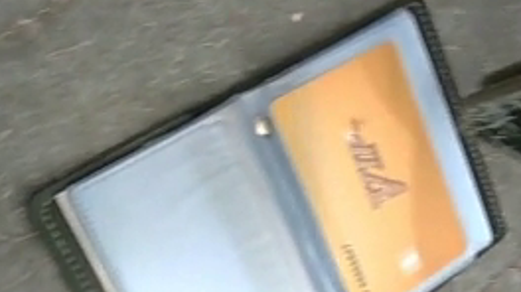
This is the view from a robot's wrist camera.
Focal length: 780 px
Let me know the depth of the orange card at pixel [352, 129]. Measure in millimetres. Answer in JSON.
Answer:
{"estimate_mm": 266}
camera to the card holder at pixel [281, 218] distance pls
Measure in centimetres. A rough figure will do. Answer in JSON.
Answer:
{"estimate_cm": 26}
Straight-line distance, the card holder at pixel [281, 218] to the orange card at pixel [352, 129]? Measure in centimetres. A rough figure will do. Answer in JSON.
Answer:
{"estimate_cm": 4}
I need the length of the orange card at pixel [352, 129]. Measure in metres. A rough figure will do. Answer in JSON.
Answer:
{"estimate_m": 0.08}
